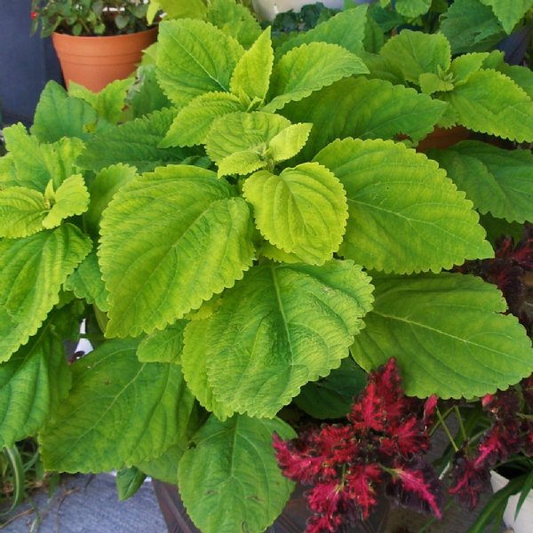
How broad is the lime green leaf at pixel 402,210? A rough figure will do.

It measures about 9 cm.

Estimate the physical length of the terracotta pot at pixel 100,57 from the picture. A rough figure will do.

I make the terracotta pot at pixel 100,57 about 19 cm.

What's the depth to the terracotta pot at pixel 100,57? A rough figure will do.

I'd say 203 cm.

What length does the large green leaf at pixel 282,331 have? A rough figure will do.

It's about 13 cm long.

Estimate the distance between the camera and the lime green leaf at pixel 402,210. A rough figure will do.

Looks like 78 cm.

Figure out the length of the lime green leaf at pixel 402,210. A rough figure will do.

Looks like 14 cm.

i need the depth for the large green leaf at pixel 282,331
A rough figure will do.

It's about 76 cm away.

